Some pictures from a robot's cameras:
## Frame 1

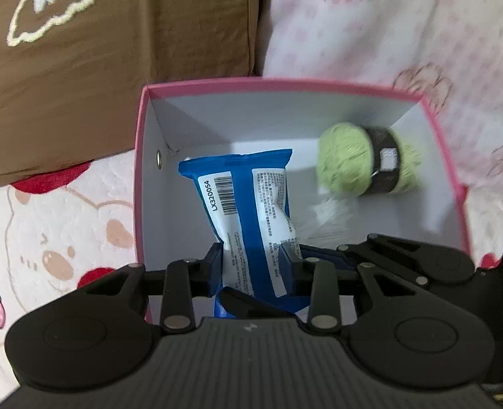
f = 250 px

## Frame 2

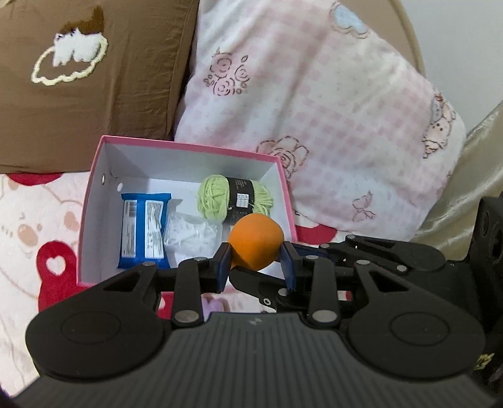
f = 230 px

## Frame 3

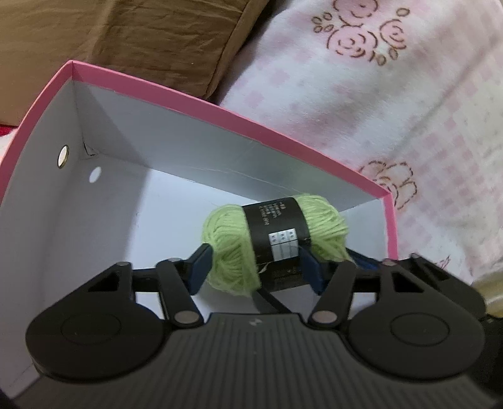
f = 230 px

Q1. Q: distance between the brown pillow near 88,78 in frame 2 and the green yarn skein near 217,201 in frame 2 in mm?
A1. 288

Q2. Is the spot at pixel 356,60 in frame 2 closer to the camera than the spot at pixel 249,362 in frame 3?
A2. No

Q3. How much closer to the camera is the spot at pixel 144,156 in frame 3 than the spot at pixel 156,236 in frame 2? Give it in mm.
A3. 144

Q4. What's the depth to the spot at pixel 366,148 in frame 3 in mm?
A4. 198

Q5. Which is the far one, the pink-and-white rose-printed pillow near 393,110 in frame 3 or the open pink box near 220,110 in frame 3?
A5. pink-and-white rose-printed pillow

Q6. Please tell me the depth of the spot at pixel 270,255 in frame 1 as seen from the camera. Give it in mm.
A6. 140

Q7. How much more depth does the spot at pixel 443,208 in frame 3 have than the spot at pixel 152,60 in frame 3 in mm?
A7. 81

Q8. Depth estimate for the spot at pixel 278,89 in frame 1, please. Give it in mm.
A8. 195

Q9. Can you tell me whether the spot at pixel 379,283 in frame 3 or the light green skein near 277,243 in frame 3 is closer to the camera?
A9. spot at pixel 379,283 in frame 3

